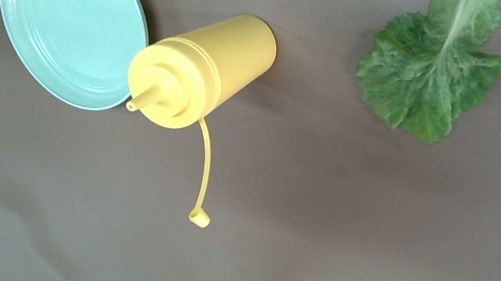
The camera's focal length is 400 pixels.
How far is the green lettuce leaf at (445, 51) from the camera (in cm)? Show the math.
True span ≈ 14.4 cm
Edge pixels: (379, 115), (500, 0)
Span in the image = √((500 - 379)² + (115 - 0)²) = 167 px
Depth = focal length · true span / span in the image = 400 · 14.4 / 167 = 34.5 cm
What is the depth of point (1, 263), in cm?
75.3
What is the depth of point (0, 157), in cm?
62.8
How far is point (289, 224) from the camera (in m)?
0.51
